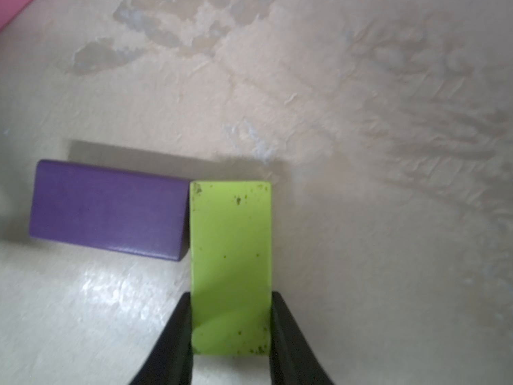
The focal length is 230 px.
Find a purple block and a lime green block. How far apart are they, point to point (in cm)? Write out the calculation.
Purple block: pixel (103, 208), depth ≈ 8.8 cm
Lime green block: pixel (230, 206), depth ≈ 8.7 cm
Difference across the image ≈ 4.9 cm
Depth difference = 8.8 - 8.7 = 0.1 cm
Distance = sqrt(difference across the image^2 + depth difference^2) = sqrt(4.9^2 + 0.1^2) = 4.9 cm
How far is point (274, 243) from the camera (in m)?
0.100
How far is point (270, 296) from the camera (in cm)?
8.6
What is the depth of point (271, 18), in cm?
10.0
